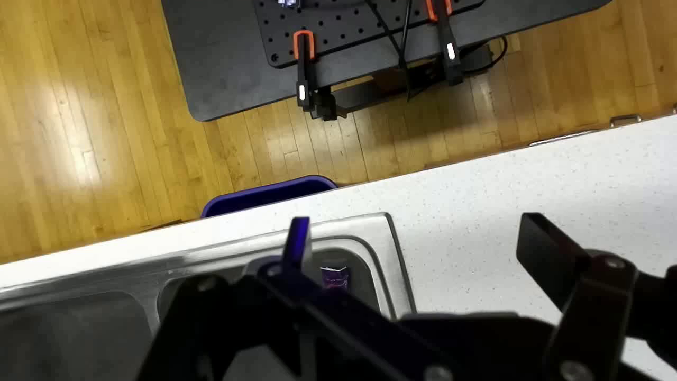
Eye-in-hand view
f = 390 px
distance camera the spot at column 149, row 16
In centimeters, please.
Approximately 150.1 centimeters.
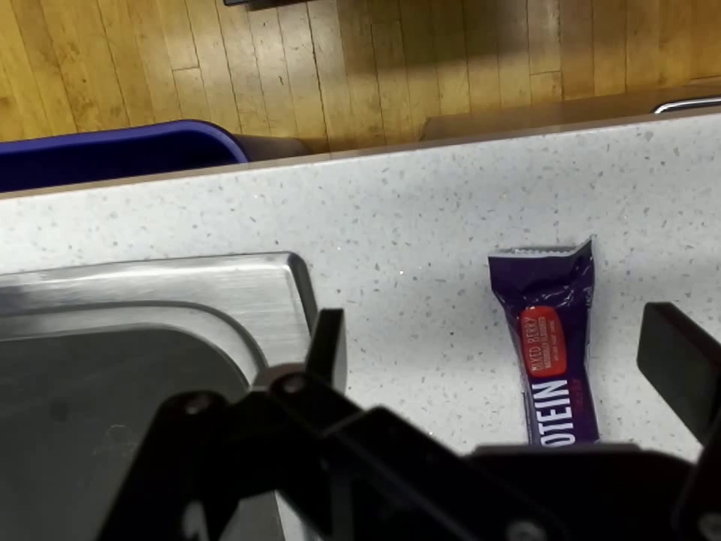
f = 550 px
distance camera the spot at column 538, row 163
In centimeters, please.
Approximately 25.0 centimeters.
